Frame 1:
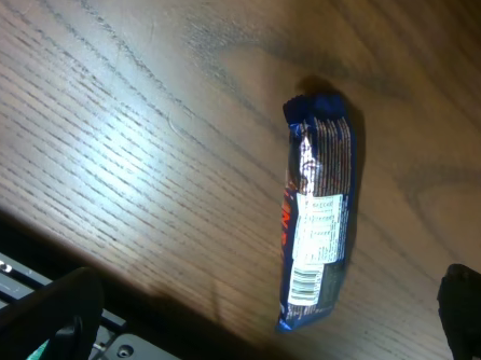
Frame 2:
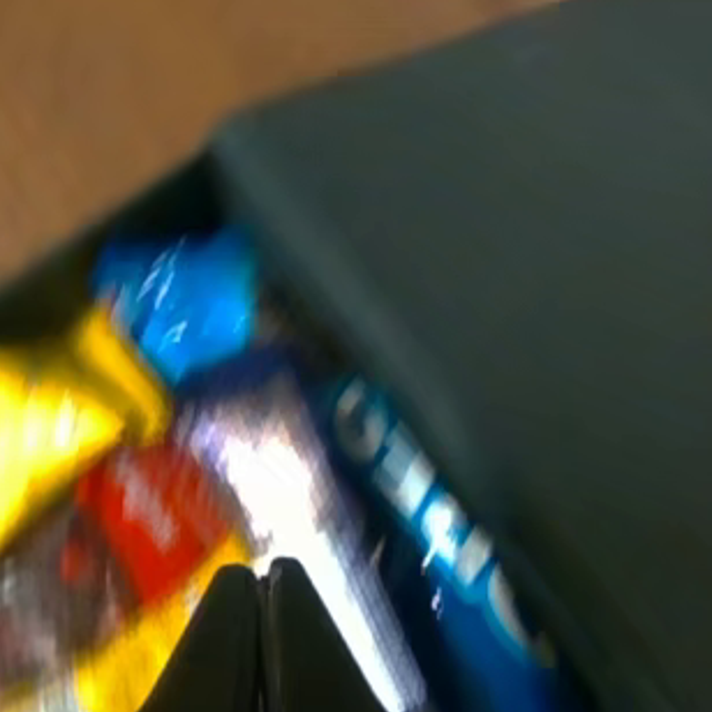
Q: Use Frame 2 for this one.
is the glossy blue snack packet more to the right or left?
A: Left.
